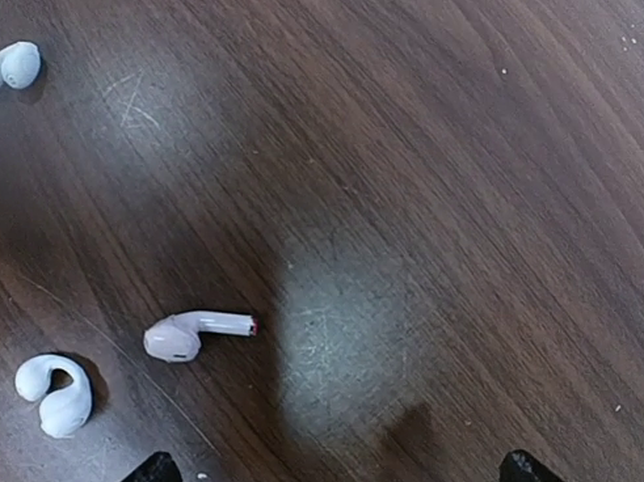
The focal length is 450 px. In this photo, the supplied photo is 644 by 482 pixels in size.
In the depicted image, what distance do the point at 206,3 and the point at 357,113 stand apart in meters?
0.077

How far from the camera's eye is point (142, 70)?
0.149 metres

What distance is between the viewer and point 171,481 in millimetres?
88

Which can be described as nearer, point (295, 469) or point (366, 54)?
point (295, 469)

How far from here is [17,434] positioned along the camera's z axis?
0.122 metres

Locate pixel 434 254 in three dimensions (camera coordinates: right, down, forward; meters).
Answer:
(0.038, 0.005, 0.148)

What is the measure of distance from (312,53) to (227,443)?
0.460 ft

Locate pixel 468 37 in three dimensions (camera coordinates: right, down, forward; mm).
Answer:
(61, -86, 167)

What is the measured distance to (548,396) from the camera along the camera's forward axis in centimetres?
14.4

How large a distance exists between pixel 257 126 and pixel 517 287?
0.108 metres

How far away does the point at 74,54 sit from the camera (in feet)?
0.484

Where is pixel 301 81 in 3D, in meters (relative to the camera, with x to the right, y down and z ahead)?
(-0.008, -0.058, 0.154)

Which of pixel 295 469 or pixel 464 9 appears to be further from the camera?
pixel 464 9

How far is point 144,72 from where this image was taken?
149mm

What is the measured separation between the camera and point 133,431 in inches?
5.02

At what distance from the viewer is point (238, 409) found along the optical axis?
0.133 metres

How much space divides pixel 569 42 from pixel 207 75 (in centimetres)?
16.4

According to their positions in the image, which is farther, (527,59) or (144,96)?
(527,59)

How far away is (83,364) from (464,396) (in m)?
0.129

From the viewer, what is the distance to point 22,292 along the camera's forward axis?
13.1 centimetres

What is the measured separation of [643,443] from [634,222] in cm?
9.8
